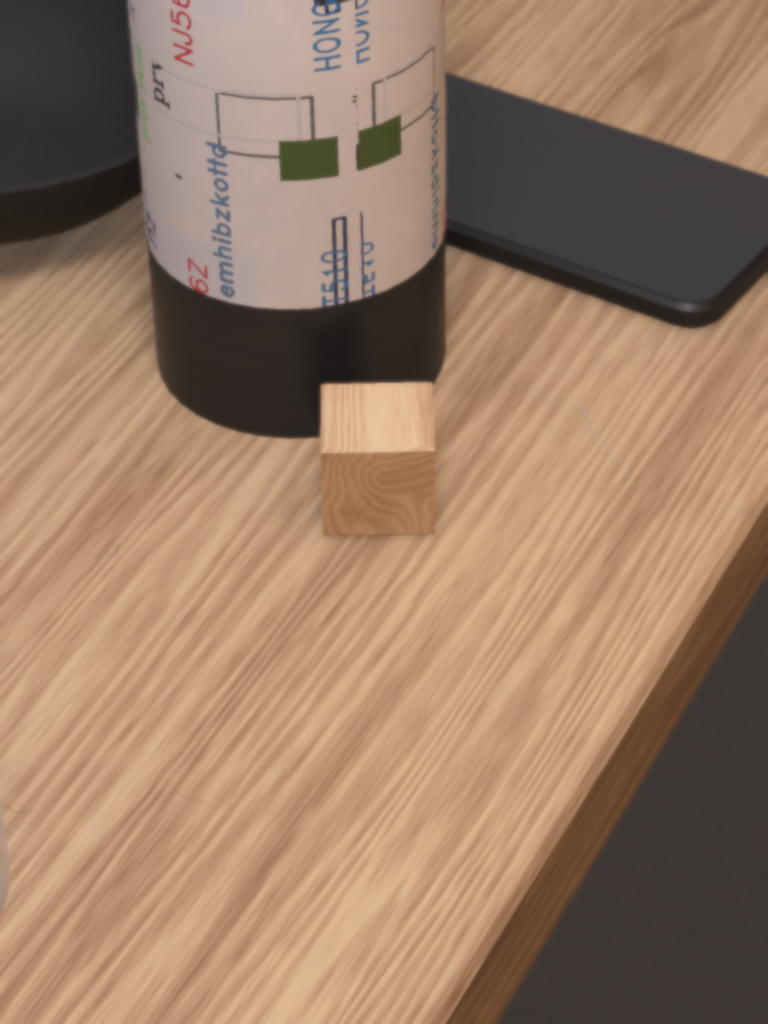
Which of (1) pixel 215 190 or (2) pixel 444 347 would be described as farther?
(2) pixel 444 347

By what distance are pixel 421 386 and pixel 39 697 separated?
122 mm

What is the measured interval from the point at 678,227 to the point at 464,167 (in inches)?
2.59

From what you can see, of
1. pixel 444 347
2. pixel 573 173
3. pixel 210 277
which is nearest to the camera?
pixel 210 277

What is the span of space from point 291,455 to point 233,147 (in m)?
0.086

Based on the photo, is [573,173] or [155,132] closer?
[155,132]

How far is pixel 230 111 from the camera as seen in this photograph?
27.20 inches

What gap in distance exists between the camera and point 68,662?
68.4 centimetres

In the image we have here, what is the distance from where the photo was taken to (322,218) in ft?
2.323

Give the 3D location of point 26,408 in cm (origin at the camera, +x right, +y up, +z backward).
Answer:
(-9.2, 2.7, -76.1)

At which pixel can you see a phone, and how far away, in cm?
(600, 207), 81.4 cm

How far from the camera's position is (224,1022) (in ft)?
1.963

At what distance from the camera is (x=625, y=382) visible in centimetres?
76.5

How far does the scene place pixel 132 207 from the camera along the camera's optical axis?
0.833 meters

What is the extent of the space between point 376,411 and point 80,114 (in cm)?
19.8

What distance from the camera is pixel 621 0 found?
3.019 ft

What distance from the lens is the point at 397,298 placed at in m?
0.734

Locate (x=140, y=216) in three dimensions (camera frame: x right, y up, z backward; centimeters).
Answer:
(-6.8, 8.3, -82.9)
